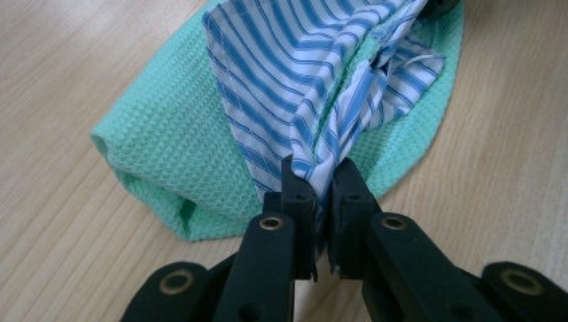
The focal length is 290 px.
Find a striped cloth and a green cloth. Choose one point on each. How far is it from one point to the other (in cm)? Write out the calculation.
Striped cloth: at (326, 69), depth ≈ 10.2 cm
Green cloth: at (162, 137), depth ≈ 10.9 cm
Gap across the image ≈ 6.5 cm
Depth gap = 10.9 - 10.2 = 0.7 cm
Distance = sqrt(gap across the image^2 + depth gap^2) = sqrt(6.5^2 + 0.7^2) = 6.5 cm
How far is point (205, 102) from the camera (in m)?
0.12
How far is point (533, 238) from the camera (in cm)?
9.6
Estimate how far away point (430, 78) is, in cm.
12.5
